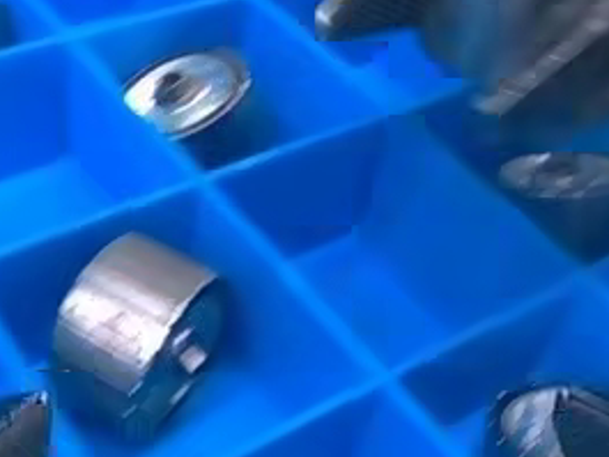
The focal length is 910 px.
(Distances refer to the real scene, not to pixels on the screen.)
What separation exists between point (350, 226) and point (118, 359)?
83 mm

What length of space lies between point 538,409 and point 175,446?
7.0 cm

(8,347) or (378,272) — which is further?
(378,272)

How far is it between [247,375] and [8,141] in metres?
0.085

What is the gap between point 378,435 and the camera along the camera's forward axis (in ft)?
0.525

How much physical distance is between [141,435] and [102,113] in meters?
0.080

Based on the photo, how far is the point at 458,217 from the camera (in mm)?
206

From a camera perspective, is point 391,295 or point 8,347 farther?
point 391,295

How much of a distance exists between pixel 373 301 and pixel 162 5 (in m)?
0.119

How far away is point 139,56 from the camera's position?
227 millimetres

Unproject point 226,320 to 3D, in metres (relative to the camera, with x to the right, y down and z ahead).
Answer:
(-0.016, 0.019, 0.185)

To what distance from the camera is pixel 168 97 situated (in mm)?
219

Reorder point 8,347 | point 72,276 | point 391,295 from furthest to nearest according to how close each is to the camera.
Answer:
point 391,295
point 72,276
point 8,347

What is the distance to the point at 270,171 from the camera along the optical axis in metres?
0.197

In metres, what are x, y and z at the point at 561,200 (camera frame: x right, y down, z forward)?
(0.058, -0.005, 0.212)

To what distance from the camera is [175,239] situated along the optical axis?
18.7cm

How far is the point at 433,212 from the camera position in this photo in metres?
0.210

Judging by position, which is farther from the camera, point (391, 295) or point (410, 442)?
point (391, 295)

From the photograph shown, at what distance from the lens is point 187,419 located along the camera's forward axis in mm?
179

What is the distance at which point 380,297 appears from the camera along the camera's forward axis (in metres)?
0.213

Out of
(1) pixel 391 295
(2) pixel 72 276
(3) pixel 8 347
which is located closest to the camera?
(3) pixel 8 347

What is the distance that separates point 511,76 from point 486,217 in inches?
2.34

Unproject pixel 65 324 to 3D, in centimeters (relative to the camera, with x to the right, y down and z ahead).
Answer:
(-4.4, 1.8, 16.2)
